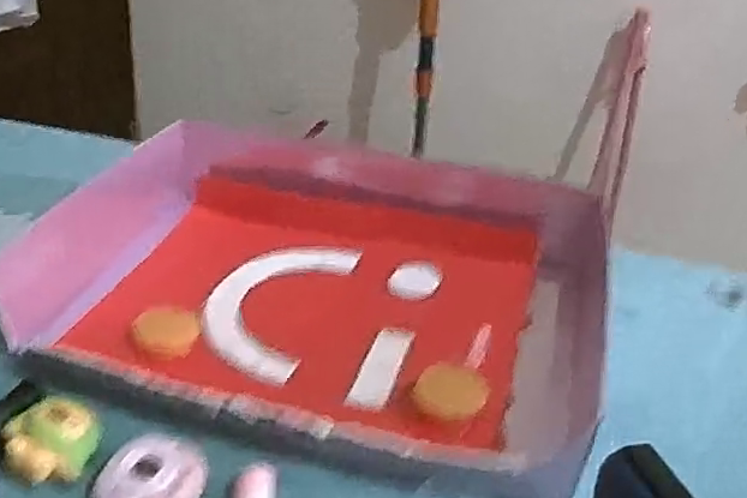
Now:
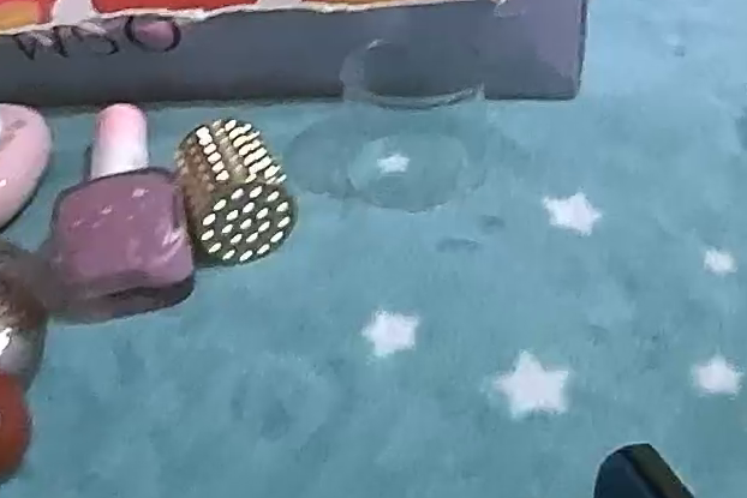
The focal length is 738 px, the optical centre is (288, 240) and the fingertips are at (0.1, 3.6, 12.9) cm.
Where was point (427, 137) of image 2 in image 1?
out of view
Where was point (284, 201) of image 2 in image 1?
out of view
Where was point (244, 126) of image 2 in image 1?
out of view
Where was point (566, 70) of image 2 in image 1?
out of view
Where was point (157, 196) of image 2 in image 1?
out of view
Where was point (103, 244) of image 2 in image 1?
out of view
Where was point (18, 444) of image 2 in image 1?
out of view
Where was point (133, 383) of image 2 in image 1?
out of view
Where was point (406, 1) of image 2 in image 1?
[458, 457]
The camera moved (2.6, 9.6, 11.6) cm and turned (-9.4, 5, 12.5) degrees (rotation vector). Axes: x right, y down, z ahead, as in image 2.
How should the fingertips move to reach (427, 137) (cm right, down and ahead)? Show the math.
In image 1: out of view, so can't triangulate
Depth by eye: about 21.7 cm
Right of the camera = (x - centre x) * depth / focal length = (427 - 288) * 21.7 / 738 = 4.1 cm
Down from the camera = (y - centre y) * depth / focal length = (137 - 240) * 21.7 / 738 = -3.0 cm
From the fingertips = (right, down, depth) - fingertips = (4.1, -3.0, 21.7) - (0.1, 3.6, 12.9) = (4.0, -6.6, 8.8) cm
Would closing now pinch that exact spot? no
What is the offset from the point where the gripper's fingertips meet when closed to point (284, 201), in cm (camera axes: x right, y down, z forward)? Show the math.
In image 1: out of view, so can't triangulate
Depth by eye: about 18.1 cm
Right of the camera = (x - centre x) * depth / focal length = (284 - 288) * 18.1 / 738 = -0.1 cm
Down from the camera = (y - centre y) * depth / focal length = (201 - 240) * 18.1 / 738 = -1.0 cm
From the fingertips = (right, down, depth) - fingertips = (-0.1, -1.0, 18.1) - (0.1, 3.6, 12.9) = (-0.2, -4.6, 5.2) cm
Would closing now pinch that exact spot? no
